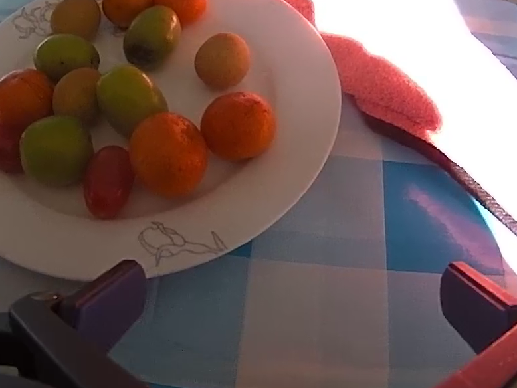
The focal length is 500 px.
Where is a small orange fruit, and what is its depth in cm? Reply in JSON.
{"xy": [167, 149], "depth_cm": 18.6}
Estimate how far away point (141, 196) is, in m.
0.197
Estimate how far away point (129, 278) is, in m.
0.112
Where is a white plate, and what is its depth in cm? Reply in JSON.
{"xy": [42, 227], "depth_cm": 18.0}
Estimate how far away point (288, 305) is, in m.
0.186
